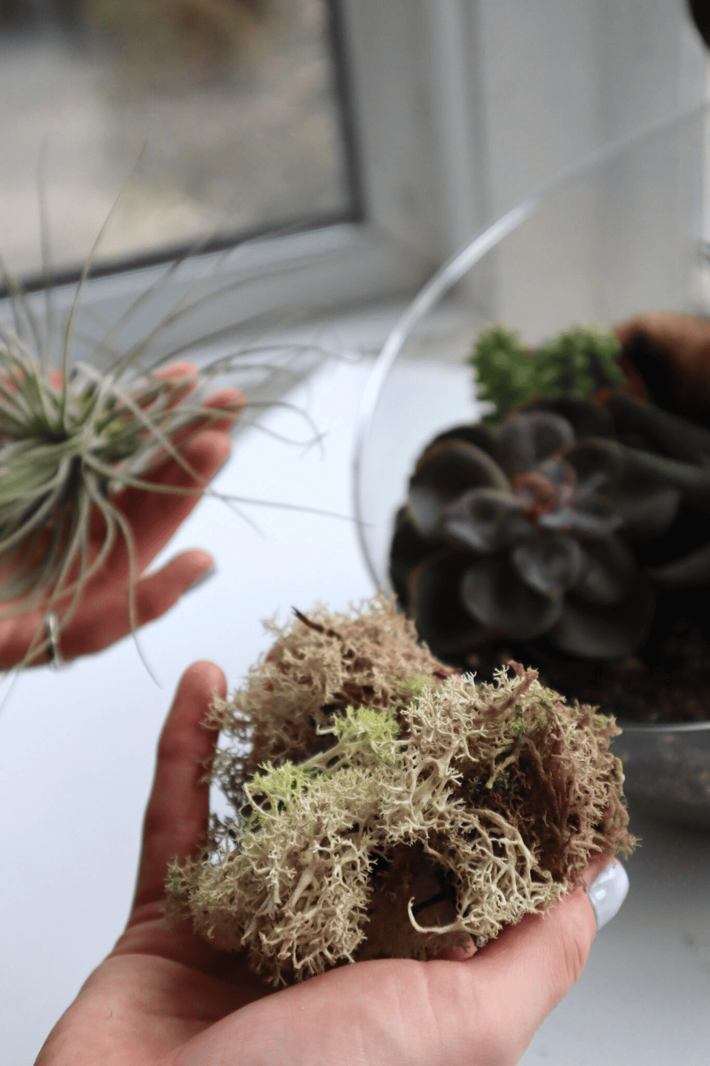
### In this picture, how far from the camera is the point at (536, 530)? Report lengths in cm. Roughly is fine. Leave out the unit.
37

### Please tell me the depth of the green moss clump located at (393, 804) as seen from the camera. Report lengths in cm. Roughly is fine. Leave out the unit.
26

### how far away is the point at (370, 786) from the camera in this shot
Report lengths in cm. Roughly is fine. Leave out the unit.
27

